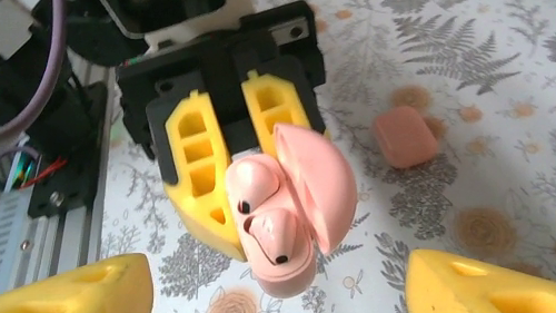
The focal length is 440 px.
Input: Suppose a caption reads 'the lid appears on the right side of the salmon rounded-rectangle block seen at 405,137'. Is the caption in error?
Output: Yes.
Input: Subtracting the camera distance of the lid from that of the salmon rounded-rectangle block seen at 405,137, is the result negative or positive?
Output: Positive.
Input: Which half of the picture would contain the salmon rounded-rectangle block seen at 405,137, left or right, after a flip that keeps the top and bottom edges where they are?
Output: Left.
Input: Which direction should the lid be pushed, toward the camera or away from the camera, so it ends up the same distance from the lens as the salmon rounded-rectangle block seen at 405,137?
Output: Away from the camera.
